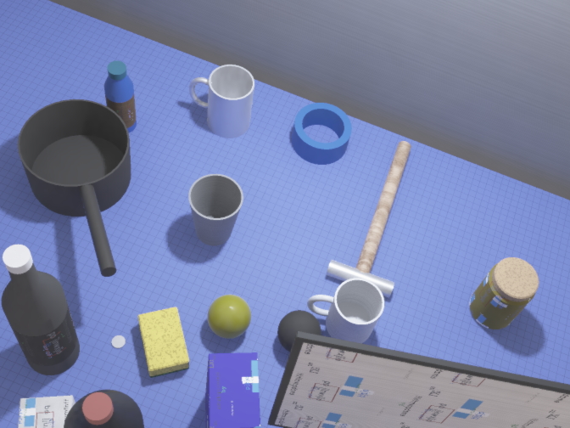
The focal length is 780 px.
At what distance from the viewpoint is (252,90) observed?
4.346 feet

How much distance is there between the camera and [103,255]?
44.20 inches

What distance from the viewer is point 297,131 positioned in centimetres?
136.7

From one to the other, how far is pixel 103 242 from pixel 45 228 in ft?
0.591

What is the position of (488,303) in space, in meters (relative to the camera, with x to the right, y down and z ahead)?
(0.319, 0.141, 1.210)

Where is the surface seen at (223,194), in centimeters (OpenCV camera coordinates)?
(-9.9, -3.2, 126.5)

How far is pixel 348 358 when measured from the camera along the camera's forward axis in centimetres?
82.5

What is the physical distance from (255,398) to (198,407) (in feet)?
0.619

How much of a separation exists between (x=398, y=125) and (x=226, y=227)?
0.439 m

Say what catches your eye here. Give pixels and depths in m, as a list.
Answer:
- jar (504, 293): 1.167 m
- bottle (120, 93): 1.290 m
- mug (223, 109): 1.335 m
- ball (229, 316): 1.157 m

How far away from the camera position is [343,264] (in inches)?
49.96

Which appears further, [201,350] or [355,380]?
[201,350]

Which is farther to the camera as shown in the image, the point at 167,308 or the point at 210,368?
the point at 167,308

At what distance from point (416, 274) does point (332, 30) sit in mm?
443

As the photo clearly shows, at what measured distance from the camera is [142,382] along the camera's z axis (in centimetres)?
115.8

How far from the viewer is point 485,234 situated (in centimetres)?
135.8

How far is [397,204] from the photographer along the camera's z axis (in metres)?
1.370

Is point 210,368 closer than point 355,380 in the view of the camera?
No
